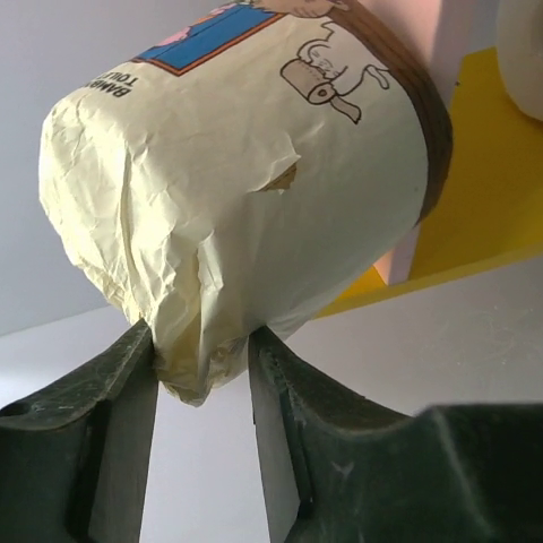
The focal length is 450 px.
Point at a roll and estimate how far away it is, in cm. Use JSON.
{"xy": [240, 170], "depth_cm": 11.2}
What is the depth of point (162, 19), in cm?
39.8
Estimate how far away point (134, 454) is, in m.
0.100
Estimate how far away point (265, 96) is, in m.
0.122
